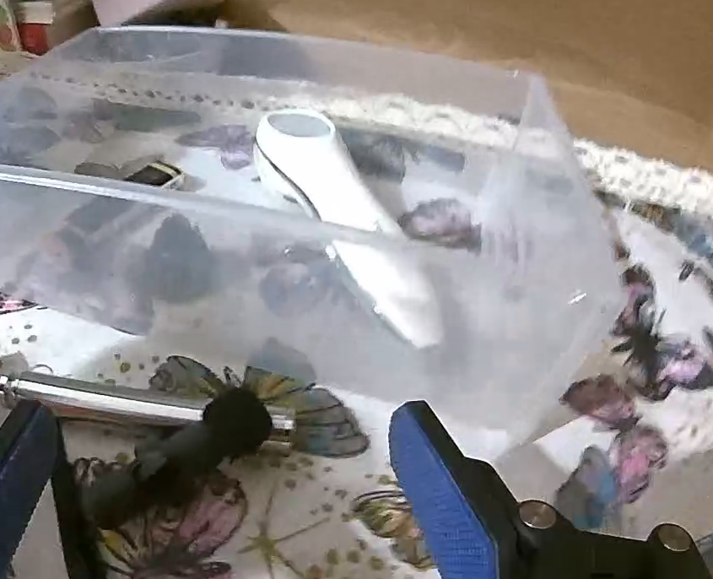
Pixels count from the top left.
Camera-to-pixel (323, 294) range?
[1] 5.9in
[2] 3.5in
[1] 5.9in
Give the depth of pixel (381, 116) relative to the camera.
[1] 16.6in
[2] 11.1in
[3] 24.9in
[2] 11.1in
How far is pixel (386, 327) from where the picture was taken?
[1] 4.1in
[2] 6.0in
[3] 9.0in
[2] 6.0in
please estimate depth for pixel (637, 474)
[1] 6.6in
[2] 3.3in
[1] 6.6in
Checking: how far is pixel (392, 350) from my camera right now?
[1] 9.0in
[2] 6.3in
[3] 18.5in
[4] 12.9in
[2] 6.3in
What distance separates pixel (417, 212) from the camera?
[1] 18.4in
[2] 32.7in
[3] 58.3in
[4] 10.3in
[4] 10.3in
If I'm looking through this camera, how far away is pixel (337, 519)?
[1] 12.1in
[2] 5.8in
[2] 5.8in
